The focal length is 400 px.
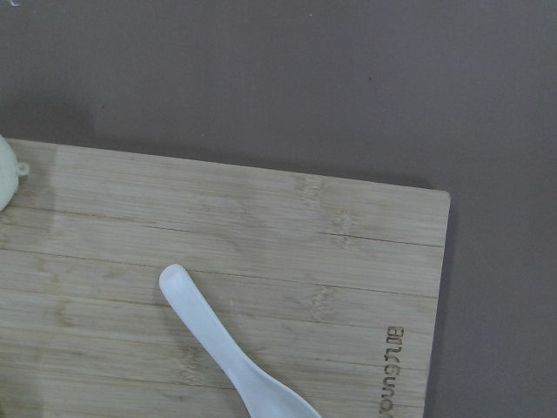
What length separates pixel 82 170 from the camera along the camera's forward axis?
0.767 ft

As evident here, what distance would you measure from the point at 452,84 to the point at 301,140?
102mm

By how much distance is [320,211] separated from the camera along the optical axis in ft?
0.796

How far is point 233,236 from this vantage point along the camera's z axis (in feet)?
0.788

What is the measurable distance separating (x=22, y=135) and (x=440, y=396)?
12.07 inches

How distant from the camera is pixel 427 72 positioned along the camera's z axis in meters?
0.254

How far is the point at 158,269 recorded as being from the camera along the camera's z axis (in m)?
0.238

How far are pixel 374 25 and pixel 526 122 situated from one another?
0.114m

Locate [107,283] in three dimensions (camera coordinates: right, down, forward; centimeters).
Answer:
(-10.0, 4.2, 23.6)

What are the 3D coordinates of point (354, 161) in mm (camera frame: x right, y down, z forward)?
(47, -31, 254)

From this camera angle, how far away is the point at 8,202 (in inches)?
8.70

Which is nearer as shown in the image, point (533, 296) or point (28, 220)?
point (28, 220)

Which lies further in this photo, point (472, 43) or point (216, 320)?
point (472, 43)

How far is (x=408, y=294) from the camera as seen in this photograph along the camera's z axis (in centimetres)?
24.5

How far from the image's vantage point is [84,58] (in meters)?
0.244

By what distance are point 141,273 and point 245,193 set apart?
77mm

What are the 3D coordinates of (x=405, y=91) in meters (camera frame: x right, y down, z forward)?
(0.079, -0.075, 0.254)

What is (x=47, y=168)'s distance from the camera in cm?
23.2

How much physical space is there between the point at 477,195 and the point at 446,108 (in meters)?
0.058

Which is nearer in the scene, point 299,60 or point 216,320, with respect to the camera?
point 216,320

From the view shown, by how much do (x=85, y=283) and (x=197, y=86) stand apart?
0.443 ft
